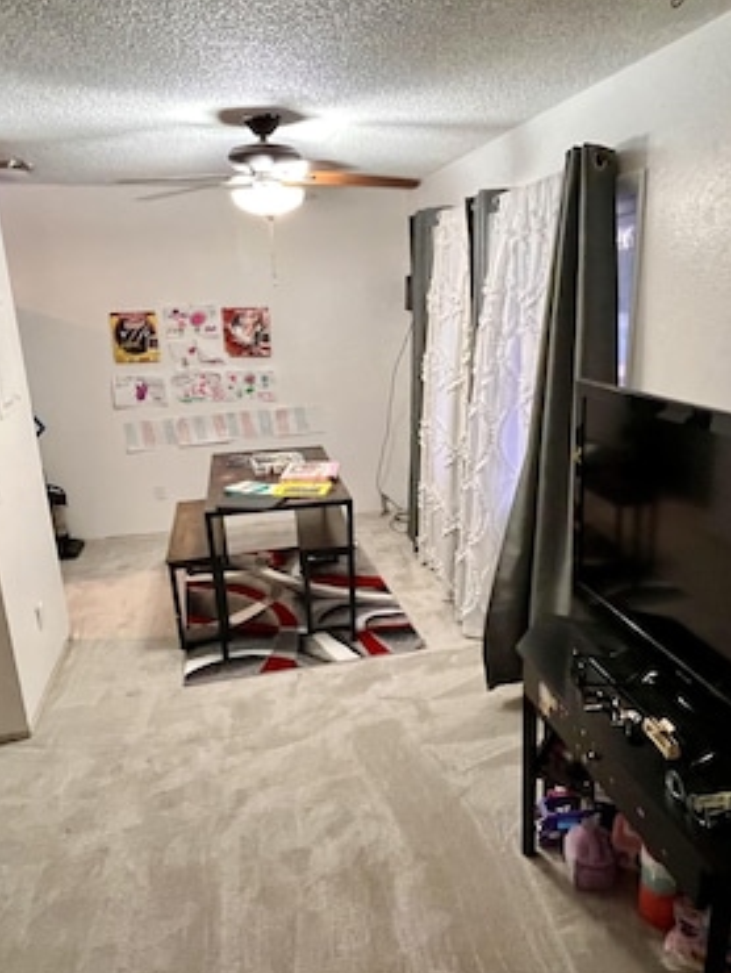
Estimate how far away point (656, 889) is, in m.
1.77
